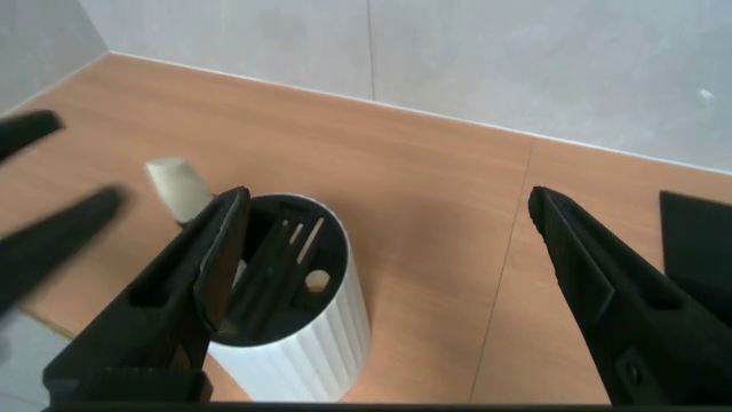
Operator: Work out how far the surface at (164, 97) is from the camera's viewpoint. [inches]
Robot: Around 35 in
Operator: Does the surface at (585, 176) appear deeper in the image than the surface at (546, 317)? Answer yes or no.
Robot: Yes
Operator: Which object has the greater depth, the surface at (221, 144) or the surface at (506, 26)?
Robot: The surface at (221, 144)
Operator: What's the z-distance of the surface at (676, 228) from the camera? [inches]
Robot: Around 21 in
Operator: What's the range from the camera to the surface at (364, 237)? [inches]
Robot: Around 22 in
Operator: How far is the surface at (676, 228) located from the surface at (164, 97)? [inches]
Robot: Around 41 in
